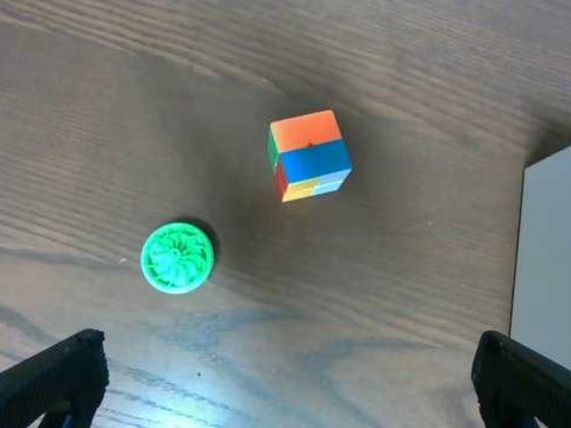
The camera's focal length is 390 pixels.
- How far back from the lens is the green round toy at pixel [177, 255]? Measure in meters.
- 0.278 m from the camera.
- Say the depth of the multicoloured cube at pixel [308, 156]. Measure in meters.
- Close to 0.280 m.
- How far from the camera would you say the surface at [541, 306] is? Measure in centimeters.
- About 28.3 cm.
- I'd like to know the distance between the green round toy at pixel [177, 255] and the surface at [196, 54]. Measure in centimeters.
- Around 18.6 cm, point to point.
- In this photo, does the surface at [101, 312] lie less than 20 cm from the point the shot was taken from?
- nope
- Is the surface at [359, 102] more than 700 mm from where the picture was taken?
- nope
